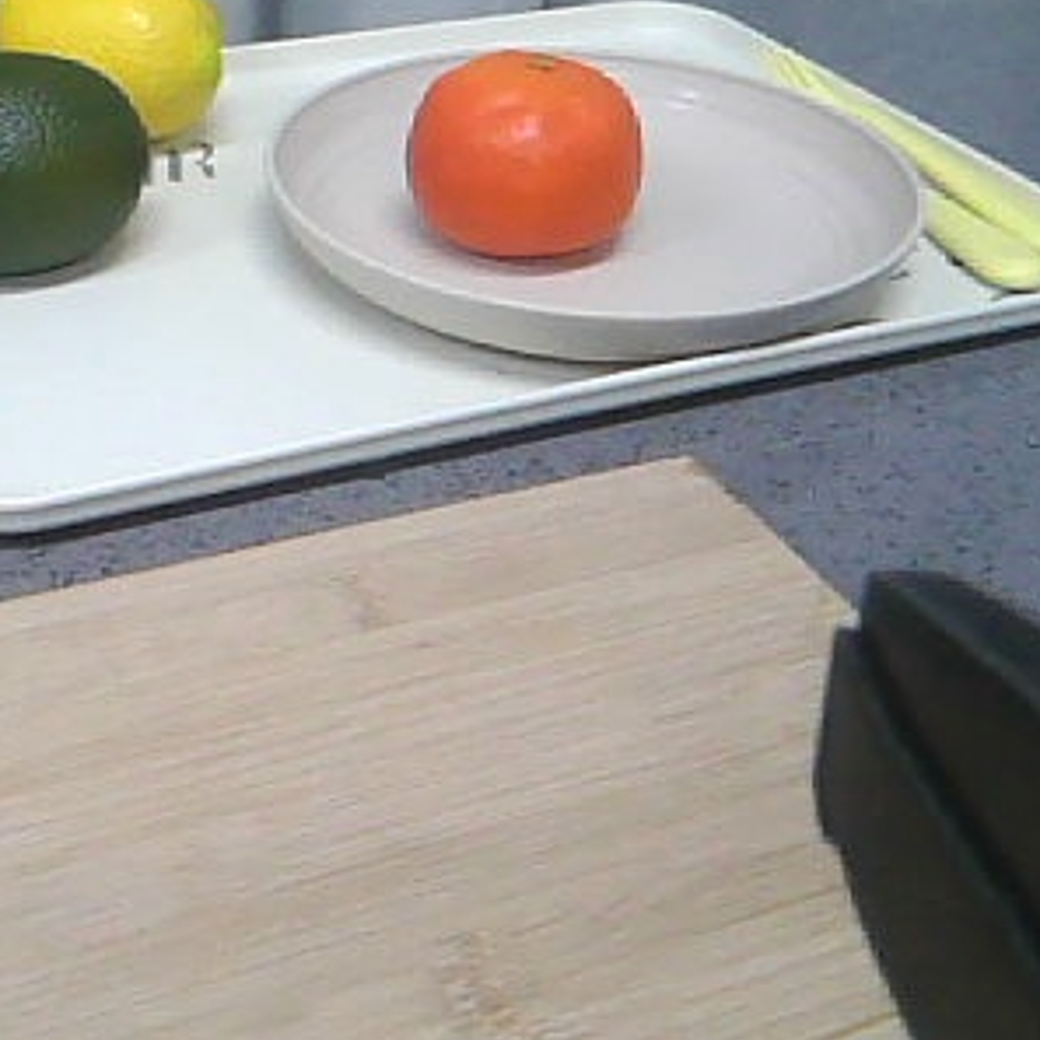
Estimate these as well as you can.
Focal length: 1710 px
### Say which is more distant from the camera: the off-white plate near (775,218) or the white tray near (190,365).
the off-white plate

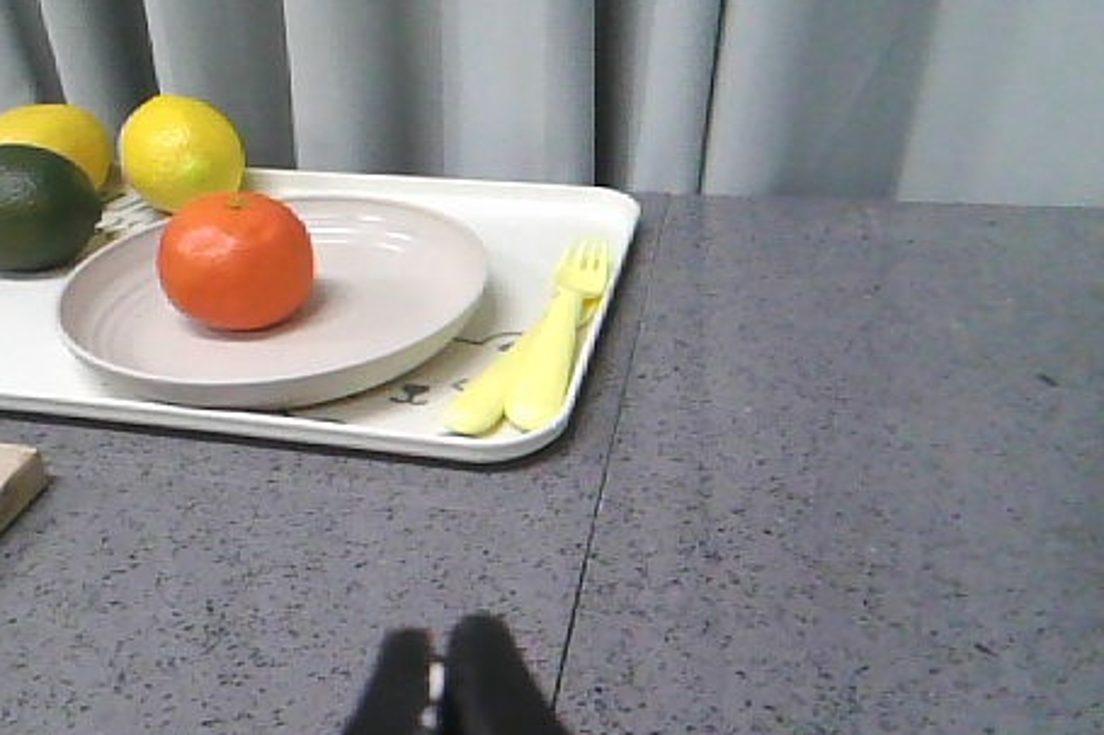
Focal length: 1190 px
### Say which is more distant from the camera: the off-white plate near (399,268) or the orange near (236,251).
the off-white plate

